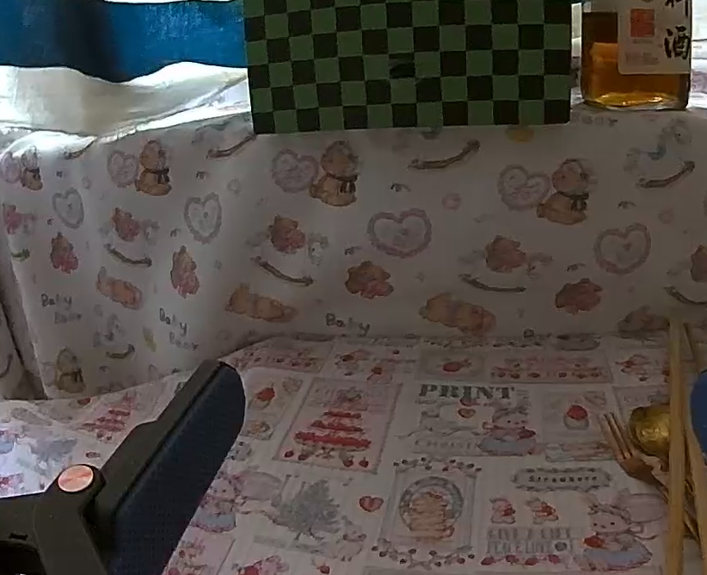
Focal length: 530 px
**Question:** What's farther from the viewpoint: point [521, 86] or point [466, 403]?
**Answer:** Point [466, 403] is more distant.

**Question:** What's farther from the viewpoint: point [488, 397] or point [566, 71]?
**Answer:** Point [488, 397] is more distant.

**Question:** Find the distance between point [94, 78] and the camera.
**Answer:** Looks like 32.6cm.

